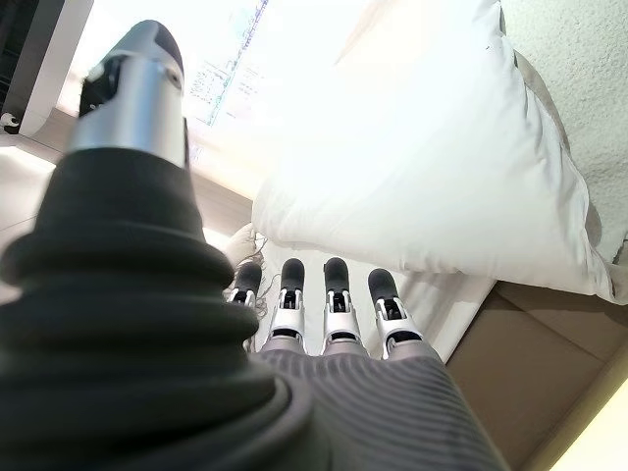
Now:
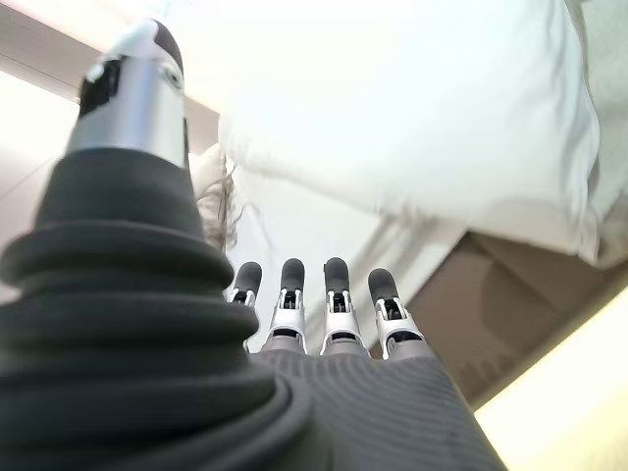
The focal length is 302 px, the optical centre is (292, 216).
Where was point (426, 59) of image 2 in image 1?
[429, 141]
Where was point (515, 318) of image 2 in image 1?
[557, 372]
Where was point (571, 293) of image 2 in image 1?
[605, 341]
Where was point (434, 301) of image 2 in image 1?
[472, 361]
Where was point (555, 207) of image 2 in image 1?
[563, 252]
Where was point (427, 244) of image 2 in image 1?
[456, 300]
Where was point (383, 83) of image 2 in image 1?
[395, 161]
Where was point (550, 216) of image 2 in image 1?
[561, 261]
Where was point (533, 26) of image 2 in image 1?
[511, 112]
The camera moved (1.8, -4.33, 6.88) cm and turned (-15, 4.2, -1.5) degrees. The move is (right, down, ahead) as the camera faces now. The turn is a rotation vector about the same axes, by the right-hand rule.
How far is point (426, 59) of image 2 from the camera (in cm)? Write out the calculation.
Match in image 1: (429, 141)
Lens distortion: small
Without the rotation = (429, 141) rotated by (15, -4.2, 1.5) degrees = (419, 57)
Parallax in x = 419 - 426 = -7 px, too small to triangulate
Depth ≈ 44.5 cm
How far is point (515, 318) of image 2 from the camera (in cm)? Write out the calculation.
Match in image 1: (557, 372)
Lens distortion: too large to triangulate
Depth ≈ 46.6 cm
